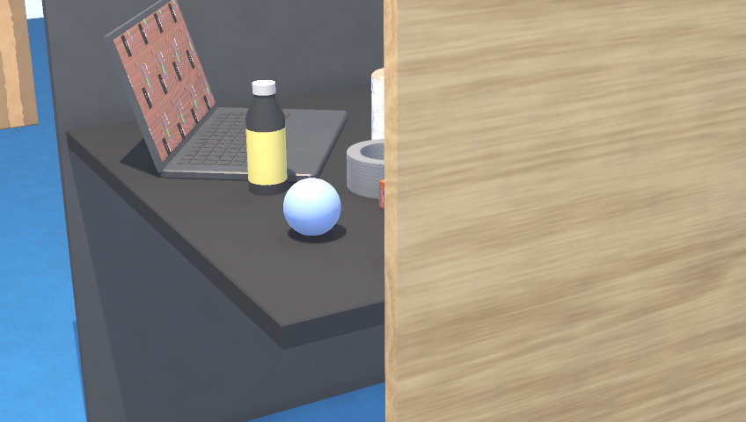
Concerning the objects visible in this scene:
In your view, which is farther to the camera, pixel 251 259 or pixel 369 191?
pixel 369 191

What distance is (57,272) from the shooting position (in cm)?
282.3

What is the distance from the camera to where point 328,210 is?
54.07 inches

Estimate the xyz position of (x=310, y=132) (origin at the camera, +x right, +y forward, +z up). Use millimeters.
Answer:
(-94, 1766, 119)

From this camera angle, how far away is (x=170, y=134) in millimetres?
1664

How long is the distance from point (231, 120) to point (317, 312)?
0.685 metres

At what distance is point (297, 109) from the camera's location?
1.884m

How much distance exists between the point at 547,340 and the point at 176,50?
0.948m

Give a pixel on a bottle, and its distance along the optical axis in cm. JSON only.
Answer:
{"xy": [266, 141], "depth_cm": 151.4}

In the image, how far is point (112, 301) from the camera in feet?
6.429

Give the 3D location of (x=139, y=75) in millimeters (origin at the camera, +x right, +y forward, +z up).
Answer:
(-321, 1611, 187)

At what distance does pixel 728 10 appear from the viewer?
1.011 m

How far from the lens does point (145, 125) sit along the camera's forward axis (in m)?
1.587

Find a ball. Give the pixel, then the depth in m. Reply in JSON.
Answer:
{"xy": [311, 207], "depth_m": 1.366}

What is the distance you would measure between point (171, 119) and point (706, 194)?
0.865 m

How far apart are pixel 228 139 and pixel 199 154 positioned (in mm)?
78

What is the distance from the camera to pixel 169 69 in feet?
5.668

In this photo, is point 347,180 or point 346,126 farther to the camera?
point 346,126

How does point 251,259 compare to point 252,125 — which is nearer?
point 251,259
